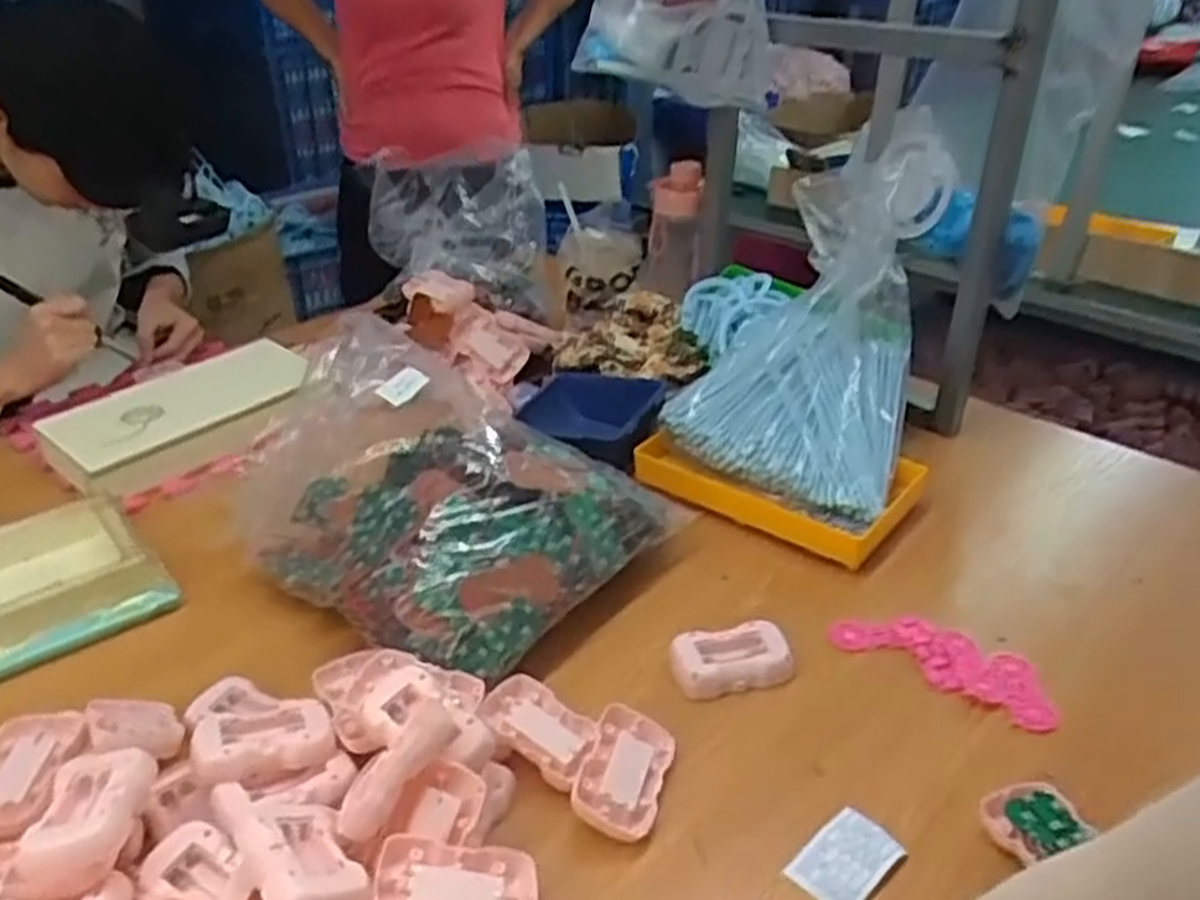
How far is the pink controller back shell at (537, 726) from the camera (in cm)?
67.0
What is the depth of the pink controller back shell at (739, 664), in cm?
74.1
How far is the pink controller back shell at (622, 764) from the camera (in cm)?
64.3
